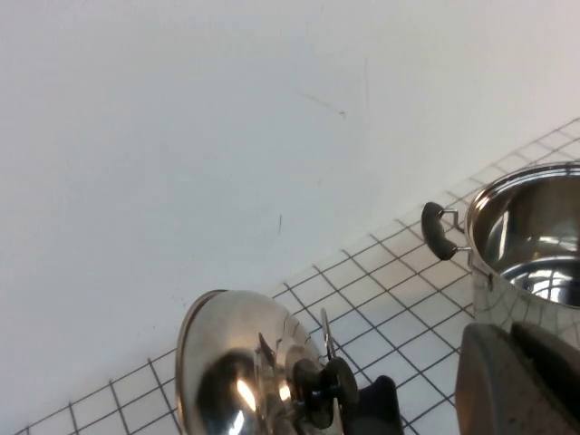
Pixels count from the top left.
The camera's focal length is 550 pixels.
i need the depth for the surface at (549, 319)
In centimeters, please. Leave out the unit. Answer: 49.1
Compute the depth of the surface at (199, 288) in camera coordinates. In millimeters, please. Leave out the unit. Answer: 675
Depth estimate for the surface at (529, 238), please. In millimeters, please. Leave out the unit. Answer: 657
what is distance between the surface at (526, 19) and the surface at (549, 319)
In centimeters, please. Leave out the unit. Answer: 46.2
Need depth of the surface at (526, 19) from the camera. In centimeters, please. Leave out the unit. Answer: 75.6
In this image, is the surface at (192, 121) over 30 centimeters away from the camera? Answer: Yes.
